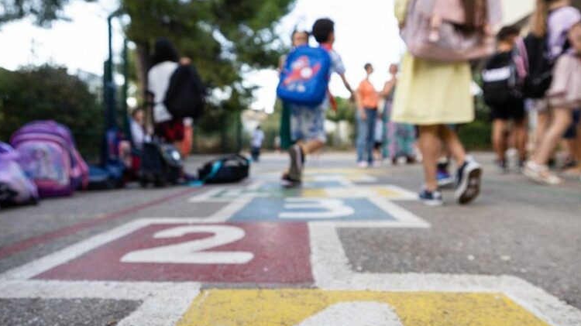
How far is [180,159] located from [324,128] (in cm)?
199

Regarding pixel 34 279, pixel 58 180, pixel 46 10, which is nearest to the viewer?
pixel 34 279

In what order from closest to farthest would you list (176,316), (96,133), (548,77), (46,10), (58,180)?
1. (176,316)
2. (58,180)
3. (548,77)
4. (96,133)
5. (46,10)

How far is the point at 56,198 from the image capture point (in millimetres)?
3921

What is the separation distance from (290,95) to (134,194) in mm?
1879

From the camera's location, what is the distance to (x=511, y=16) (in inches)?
573

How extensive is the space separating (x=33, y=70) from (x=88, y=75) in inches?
52.2

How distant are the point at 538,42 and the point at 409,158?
4698 millimetres

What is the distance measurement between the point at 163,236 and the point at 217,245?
0.36 m

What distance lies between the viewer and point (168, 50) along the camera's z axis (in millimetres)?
5408

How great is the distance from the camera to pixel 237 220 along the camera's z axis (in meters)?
2.46

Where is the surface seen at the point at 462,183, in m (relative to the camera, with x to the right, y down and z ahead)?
(1.31, 0.16, 3.00)

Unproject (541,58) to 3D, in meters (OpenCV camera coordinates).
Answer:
(3.04, -1.26, 4.73)

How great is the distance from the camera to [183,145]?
6496 millimetres

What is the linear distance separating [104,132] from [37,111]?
90cm

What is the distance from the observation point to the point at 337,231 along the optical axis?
2.12m

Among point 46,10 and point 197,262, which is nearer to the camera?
point 197,262

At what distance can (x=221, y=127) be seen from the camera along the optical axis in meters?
18.7

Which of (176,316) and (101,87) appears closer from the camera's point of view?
(176,316)

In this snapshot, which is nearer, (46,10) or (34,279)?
(34,279)

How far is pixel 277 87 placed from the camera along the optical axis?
4.15m

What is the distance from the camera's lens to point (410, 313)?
42.0 inches

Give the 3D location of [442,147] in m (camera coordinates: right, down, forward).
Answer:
(2.12, -0.22, 5.52)
